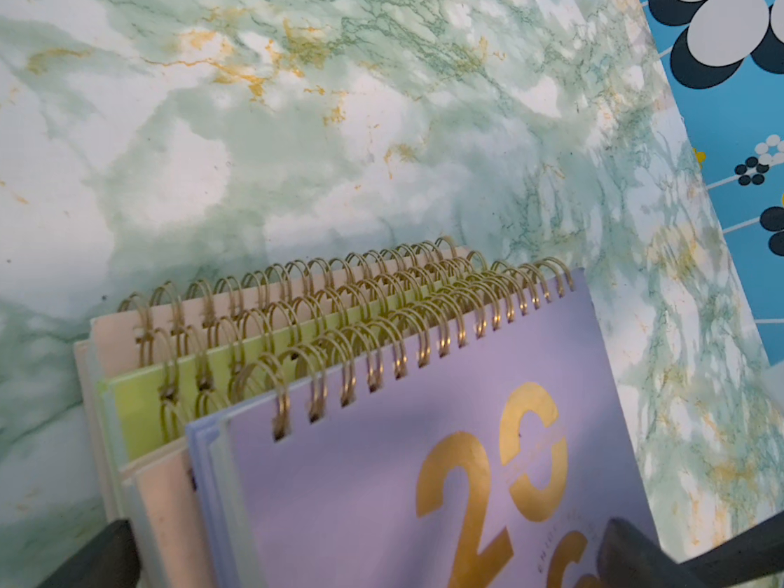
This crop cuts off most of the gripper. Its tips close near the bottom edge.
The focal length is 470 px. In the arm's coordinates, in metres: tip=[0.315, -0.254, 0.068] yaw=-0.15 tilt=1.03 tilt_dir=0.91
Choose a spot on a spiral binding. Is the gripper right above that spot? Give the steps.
Spiral binding: pixel (513, 287)
Spot straight below the gripper: (356, 543)
Gap right in the image ≈ 0.066 m
Gap up in the image ≈ 0.067 m
Image right, in the arm's axes = (cos(yaw), sin(yaw)) = (cos(-0.15), sin(-0.15)) = (0.989, -0.149)
Image up, in the arm's axes = (-sin(yaw), cos(yaw)) = (0.149, 0.989)
Move = gap right × image right + gap up × image up = 0.066 × (0.989, -0.149) + 0.067 × (0.149, 0.989) = (0.075, 0.056) m
Goal = tip + move = (0.315, -0.254) + (0.075, 0.056) = (0.390, -0.198) m
Length of the move = √(0.075² + 0.056²) = 0.094 m
Lined up (within 0.02 m)? 0.094 ≥ 0.02, so no
